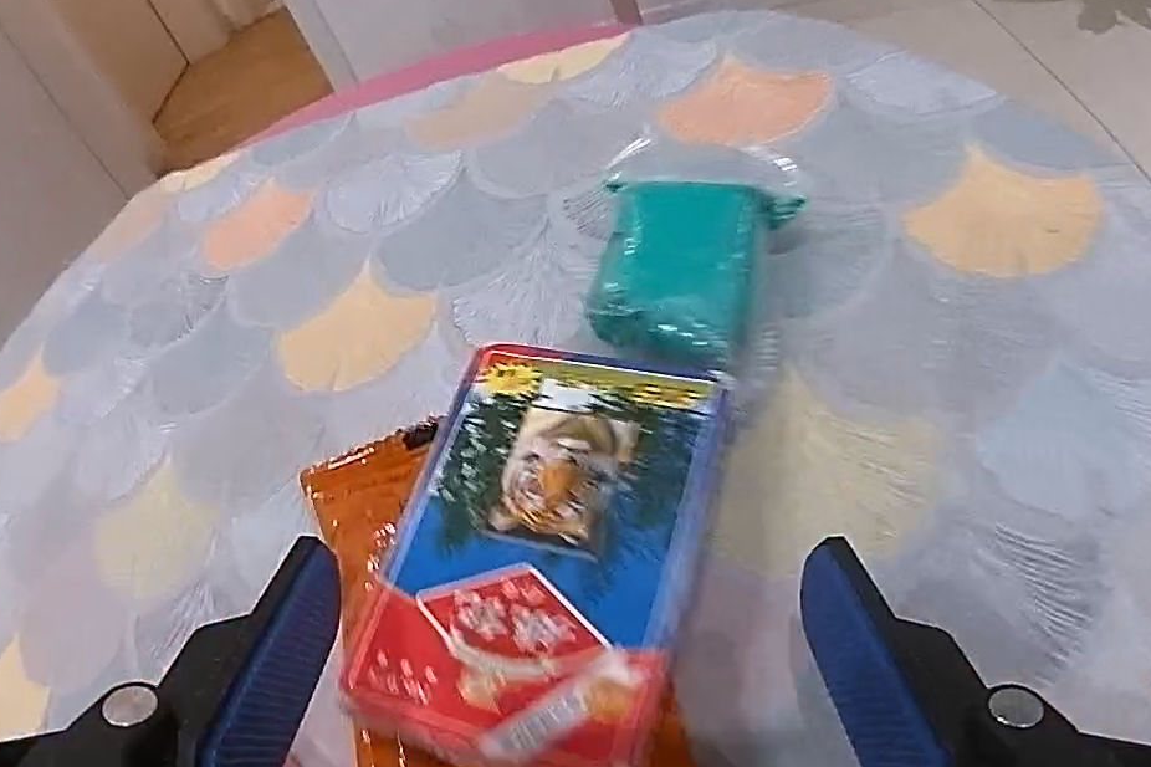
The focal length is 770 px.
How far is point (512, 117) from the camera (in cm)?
27.3
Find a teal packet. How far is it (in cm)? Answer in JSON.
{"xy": [679, 264], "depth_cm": 17.6}
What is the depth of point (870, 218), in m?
0.196
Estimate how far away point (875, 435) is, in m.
0.162
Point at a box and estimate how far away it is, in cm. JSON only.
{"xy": [554, 550], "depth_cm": 14.3}
